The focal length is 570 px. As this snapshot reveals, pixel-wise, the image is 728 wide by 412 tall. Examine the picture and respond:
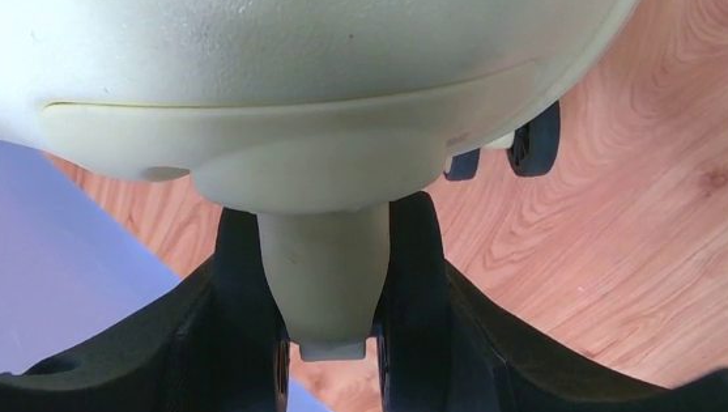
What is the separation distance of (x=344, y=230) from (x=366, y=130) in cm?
2.4

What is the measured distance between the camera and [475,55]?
0.233 feet

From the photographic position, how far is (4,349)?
46.3cm

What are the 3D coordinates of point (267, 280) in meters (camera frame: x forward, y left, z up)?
(0.104, 0.018, -0.014)

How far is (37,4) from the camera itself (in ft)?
0.194

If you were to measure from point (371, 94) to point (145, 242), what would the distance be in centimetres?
49.7

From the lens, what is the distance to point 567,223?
0.321 meters

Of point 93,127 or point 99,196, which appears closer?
point 93,127

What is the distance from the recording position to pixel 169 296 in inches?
4.19

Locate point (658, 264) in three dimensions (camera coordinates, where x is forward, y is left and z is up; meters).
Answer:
(0.307, -0.157, -0.031)

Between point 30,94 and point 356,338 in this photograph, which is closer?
point 30,94

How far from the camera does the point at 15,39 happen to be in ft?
0.204

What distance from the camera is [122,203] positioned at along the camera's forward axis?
1.686ft

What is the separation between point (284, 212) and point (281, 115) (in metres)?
0.018

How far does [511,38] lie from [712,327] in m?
0.302

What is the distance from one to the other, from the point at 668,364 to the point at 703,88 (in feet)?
0.527

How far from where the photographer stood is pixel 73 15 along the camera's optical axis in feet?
0.196

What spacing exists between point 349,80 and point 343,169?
0.014 m

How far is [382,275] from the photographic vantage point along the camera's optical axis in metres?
0.105

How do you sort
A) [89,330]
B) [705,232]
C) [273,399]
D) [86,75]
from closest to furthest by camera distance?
[86,75] < [273,399] < [705,232] < [89,330]

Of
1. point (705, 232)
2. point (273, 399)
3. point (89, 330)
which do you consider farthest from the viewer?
point (89, 330)

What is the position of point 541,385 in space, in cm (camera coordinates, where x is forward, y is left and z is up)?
(6.7, -2.1, -2.1)

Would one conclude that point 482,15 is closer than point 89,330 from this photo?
Yes
